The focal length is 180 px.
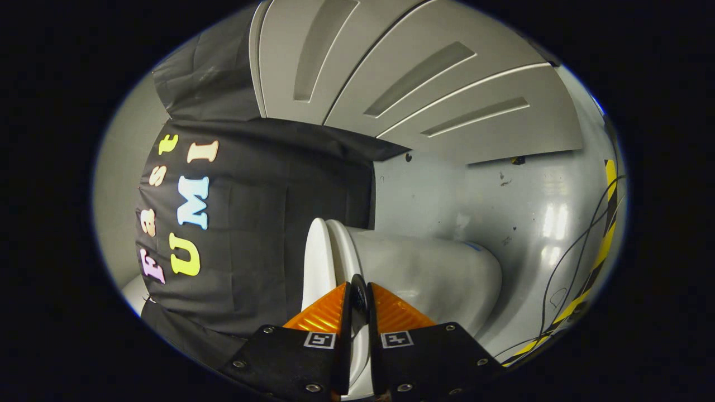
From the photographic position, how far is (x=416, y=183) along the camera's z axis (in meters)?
0.70

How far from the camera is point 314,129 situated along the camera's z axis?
1033 millimetres

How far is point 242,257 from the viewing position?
0.90m

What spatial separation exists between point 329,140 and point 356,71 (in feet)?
3.37

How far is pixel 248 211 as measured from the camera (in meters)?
0.94

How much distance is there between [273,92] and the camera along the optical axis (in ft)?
0.62

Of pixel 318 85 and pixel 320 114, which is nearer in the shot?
pixel 318 85

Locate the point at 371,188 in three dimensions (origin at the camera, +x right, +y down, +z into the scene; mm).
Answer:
(53, -141, 1113)

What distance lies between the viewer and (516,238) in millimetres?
321

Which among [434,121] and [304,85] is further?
[434,121]

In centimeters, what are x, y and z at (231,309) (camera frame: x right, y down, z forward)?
(-87.8, 77.1, 79.5)

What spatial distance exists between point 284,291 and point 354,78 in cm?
114.7

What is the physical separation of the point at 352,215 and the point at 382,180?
298 millimetres

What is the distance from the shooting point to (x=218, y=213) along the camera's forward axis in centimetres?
89.4

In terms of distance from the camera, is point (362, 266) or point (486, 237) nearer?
point (362, 266)

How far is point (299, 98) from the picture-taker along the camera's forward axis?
212 mm

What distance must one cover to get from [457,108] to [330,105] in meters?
0.19
